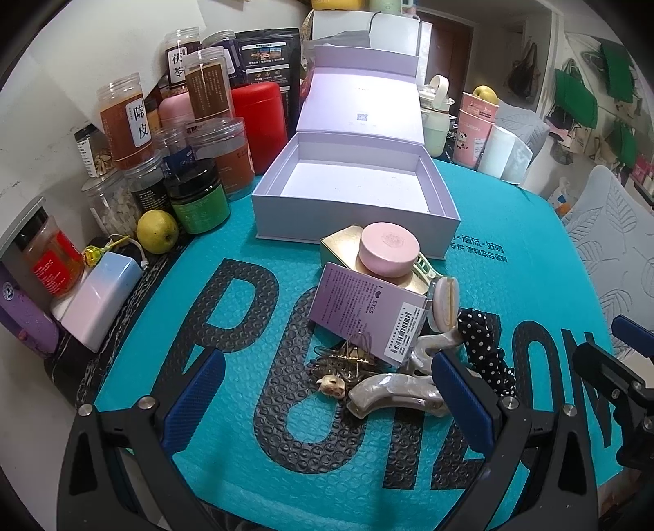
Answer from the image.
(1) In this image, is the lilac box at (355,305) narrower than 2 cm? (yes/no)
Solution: No
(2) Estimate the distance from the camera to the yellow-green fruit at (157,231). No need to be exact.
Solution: 24 cm
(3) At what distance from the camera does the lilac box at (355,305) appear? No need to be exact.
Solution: 18 cm
